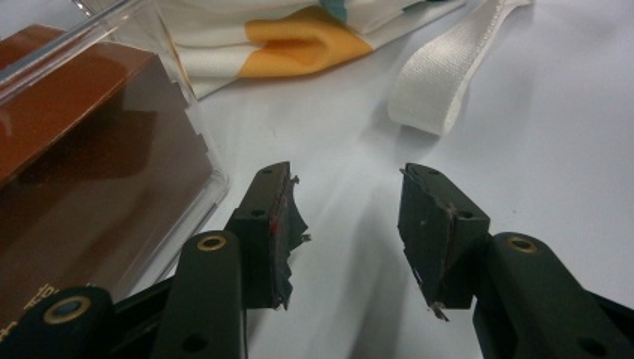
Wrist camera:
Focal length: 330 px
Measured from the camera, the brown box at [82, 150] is 0.077 m away.
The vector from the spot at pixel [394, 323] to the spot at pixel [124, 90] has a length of 0.104 m.
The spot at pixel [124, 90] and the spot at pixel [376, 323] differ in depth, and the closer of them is the spot at pixel [124, 90].
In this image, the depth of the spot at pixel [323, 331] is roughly 0.104 m.
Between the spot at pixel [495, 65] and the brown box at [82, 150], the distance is 0.192 m.
